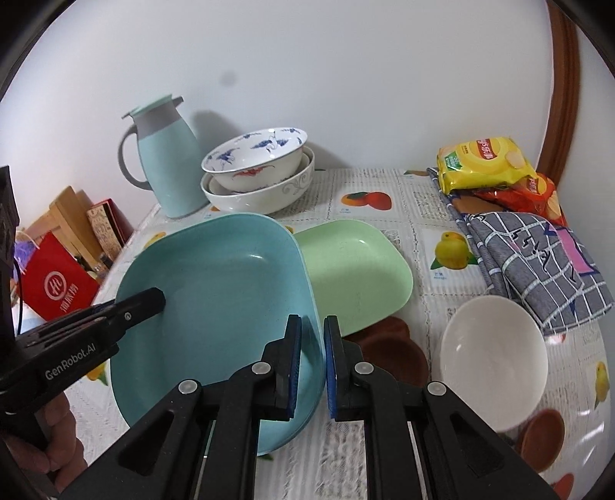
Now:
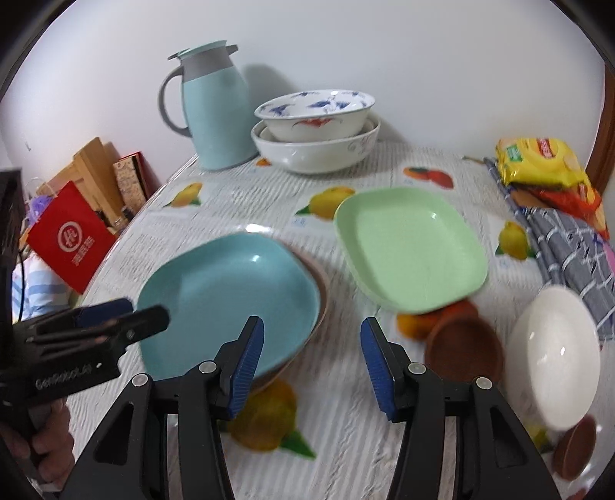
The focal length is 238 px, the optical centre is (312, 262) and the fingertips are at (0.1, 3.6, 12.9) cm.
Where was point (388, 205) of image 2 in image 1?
[320, 240]
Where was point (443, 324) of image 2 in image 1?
[367, 343]
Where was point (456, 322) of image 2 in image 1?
[380, 340]
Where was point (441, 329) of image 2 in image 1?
[365, 348]
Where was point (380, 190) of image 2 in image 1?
[315, 225]
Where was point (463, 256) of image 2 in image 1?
[390, 277]
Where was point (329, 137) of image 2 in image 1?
[265, 184]
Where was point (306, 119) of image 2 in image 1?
[242, 170]
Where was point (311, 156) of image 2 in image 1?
[253, 202]
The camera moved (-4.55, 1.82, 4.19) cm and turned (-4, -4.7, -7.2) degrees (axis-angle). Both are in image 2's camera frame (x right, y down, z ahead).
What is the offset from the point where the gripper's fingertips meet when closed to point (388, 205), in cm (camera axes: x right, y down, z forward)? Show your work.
Same point in image 1: (320, 240)
Lens distortion: too large to triangulate
Estimated depth ≈ 25.1 cm
Right of the camera ≈ 8.5 cm
Down from the camera ≈ -6.3 cm
From the fingertips = (right, down, depth) − fingertips = (8.5, -6.3, 25.1) − (0.1, 3.6, 12.9) = (8.4, -9.9, 12.2) cm
Would the fingertips close on that exact spot? no
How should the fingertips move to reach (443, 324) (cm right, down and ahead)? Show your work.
Same point in image 1: (367, 343)
Lens distortion: too large to triangulate
Estimated depth ≈ 15.3 cm
Right of the camera ≈ 9.7 cm
Down from the camera ≈ 4.6 cm
From the fingertips = (right, down, depth) − fingertips = (9.7, 4.6, 15.3) − (0.1, 3.6, 12.9) = (9.6, 1.0, 2.4) cm
Would the fingertips close on that exact spot? no
